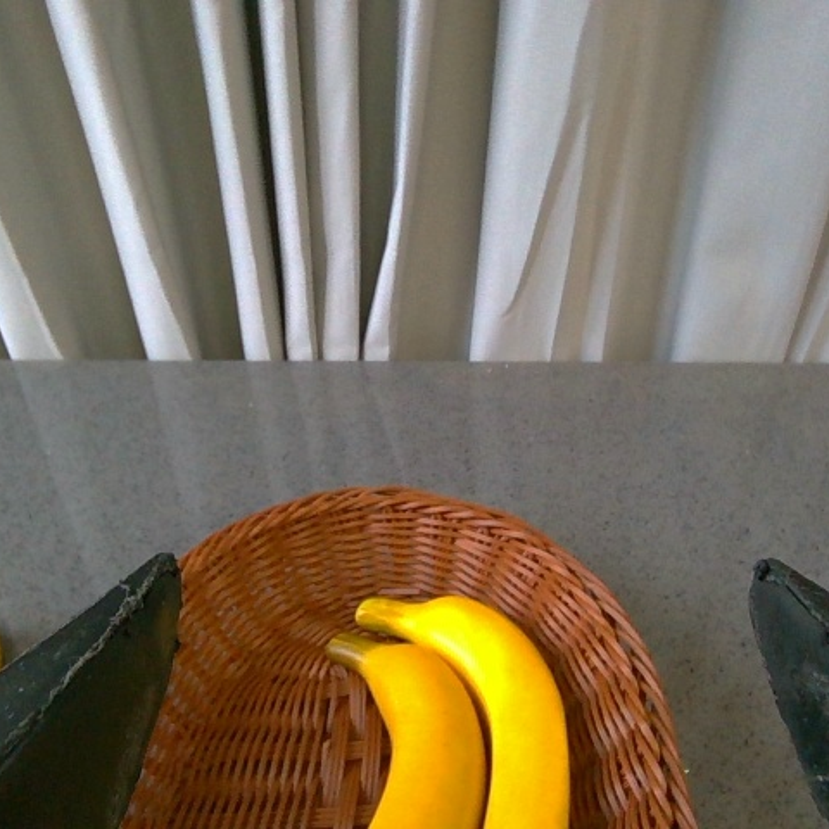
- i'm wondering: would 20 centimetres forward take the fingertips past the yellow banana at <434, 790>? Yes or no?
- Yes
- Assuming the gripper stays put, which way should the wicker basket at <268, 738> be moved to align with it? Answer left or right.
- Right
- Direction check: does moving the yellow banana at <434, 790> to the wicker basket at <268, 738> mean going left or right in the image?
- Left
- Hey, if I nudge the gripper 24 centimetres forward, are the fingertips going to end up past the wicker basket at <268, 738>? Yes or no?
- Yes
